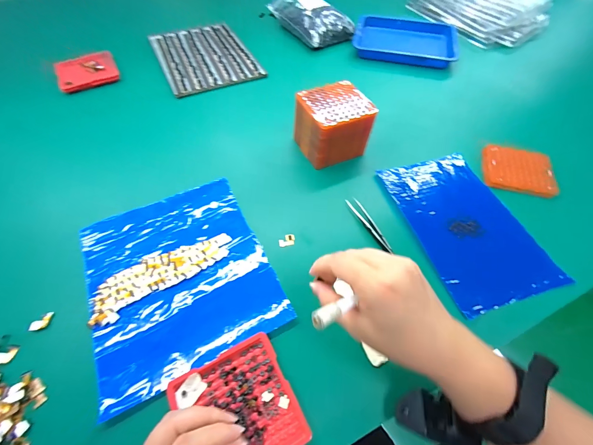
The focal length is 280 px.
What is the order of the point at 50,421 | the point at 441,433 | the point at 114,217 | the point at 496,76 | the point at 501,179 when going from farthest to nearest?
the point at 496,76 > the point at 501,179 > the point at 114,217 > the point at 50,421 > the point at 441,433

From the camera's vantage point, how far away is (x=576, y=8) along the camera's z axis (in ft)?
3.153

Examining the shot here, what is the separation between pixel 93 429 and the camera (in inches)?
10.14

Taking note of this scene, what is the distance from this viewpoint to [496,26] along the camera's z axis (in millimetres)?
637

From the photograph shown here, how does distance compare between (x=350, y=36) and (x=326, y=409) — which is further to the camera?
(x=350, y=36)

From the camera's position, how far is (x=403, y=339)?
0.190 metres

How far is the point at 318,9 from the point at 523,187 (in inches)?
21.92

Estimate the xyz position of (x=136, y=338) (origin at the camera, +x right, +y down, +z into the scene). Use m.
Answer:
(-0.167, 0.120, 0.294)

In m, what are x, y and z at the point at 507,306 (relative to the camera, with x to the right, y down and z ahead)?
(0.236, 0.093, 0.315)

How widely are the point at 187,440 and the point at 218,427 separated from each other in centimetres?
2.1

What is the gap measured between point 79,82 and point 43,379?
1.711 feet

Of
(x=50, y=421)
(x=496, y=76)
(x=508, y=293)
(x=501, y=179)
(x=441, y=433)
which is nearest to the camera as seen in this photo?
(x=441, y=433)

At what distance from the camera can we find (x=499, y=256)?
349 millimetres

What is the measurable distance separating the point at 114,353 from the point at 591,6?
1.587 metres

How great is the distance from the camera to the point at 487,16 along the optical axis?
0.647 meters

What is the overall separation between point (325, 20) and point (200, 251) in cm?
56.4

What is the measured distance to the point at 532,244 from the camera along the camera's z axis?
0.356 metres

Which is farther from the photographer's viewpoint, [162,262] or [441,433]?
[162,262]

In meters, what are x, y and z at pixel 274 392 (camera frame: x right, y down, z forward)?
(-0.021, 0.159, 0.264)

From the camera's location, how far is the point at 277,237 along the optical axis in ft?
1.178

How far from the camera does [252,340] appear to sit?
28.8cm

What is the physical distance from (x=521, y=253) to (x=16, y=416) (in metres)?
0.549
